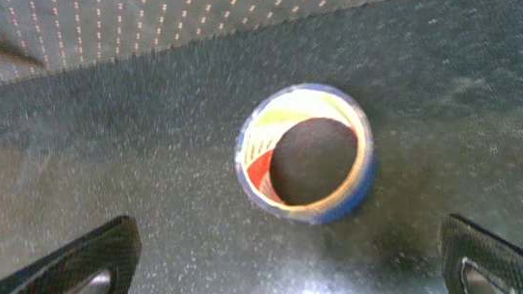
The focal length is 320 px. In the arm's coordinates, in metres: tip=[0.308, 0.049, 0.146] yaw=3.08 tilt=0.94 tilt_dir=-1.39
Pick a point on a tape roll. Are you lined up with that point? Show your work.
Tape roll: pixel (305, 101)
Where the gripper would land if lowered straight down: (350, 243)
Offset right in the picture ≈ -0.022 m
Offset up in the picture ≈ 0.096 m
Picture right, in the arm's axes = (cos(yaw), sin(yaw)) = (cos(3.08), sin(3.08)) = (-0.998, 0.062)
Picture up, in the arm's axes = (-sin(yaw), cos(yaw)) = (-0.062, -0.998)
Move = offset right × picture right + offset up × picture up = -0.022 × (-0.998, 0.062) + 0.096 × (-0.062, -0.998) = (0.016, -0.097) m
New position = tip + move = (0.308, 0.049) + (0.016, -0.097) = (0.324, -0.048) m
Length of the move = √(0.016² + (-0.097)²) = 0.098 m
Lined up (within 0.02 m)? 0.098 ≥ 0.02, so no
